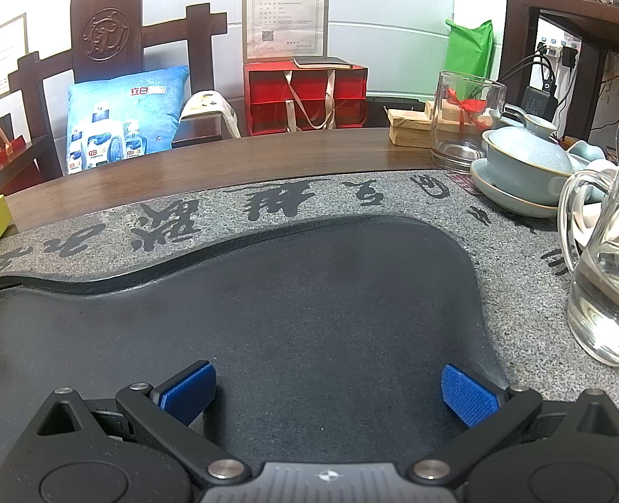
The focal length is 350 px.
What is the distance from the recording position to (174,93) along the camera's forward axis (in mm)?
904

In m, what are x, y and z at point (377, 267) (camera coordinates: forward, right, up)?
(0.209, 0.041, -0.010)

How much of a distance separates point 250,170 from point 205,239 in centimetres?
12.0

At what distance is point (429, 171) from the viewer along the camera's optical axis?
13.05 inches

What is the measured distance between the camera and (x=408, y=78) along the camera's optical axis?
1344 mm

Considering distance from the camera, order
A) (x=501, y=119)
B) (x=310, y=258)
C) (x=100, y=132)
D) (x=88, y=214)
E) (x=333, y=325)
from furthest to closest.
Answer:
(x=100, y=132) → (x=501, y=119) → (x=88, y=214) → (x=310, y=258) → (x=333, y=325)

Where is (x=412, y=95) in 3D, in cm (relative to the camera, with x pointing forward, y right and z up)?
(139.0, 44.1, 69.7)

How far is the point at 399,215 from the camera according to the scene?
258mm

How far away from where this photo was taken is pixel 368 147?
0.383 metres

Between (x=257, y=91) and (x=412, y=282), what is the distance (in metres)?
0.983

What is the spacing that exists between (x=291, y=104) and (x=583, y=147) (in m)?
0.893

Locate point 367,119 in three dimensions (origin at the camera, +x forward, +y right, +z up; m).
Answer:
(1.164, 0.199, 0.468)

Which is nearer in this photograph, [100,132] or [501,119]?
[501,119]

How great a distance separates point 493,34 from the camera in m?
0.978

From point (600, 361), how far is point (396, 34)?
146.9 cm

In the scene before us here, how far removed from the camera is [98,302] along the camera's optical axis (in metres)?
0.191

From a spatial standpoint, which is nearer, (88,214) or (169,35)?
(88,214)

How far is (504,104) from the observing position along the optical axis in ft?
1.027

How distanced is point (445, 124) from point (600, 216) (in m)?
0.239

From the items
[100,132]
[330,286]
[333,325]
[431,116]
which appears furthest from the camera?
[100,132]

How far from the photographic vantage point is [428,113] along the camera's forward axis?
38.7cm

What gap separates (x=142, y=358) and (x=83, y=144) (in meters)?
0.954

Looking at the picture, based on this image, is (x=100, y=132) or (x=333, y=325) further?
(x=100, y=132)
